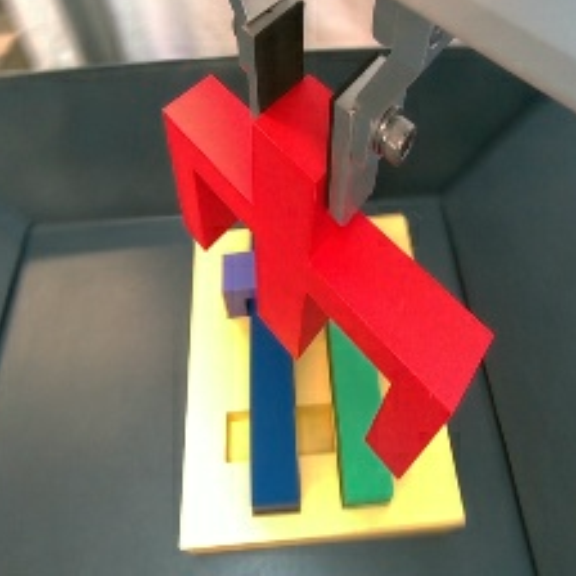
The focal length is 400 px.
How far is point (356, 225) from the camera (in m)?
0.161
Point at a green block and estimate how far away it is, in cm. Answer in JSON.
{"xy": [366, 479], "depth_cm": 30.9}
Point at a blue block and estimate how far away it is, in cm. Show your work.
Position in the image: (273, 451)
Edges: (249, 408), (293, 405)
Size in pixels = √((293 - 249)² + (408 - 405)²) = 44 px
Physical size ≈ 3.6 cm
Distance from the camera = focal length · physical size / size in pixels = 400 · 3.6 / 44 = 32.7 cm
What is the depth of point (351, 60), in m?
0.411
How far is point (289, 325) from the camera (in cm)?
19.4
